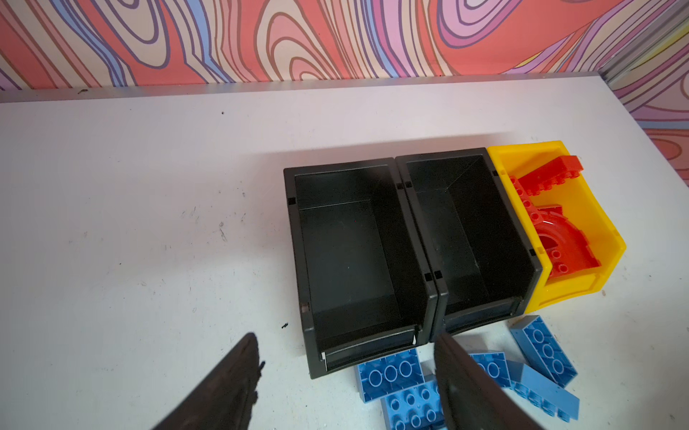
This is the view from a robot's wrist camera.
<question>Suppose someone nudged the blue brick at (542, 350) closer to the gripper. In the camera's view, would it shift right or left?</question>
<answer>left</answer>
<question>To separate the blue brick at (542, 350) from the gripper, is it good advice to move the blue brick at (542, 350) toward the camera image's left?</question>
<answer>no</answer>
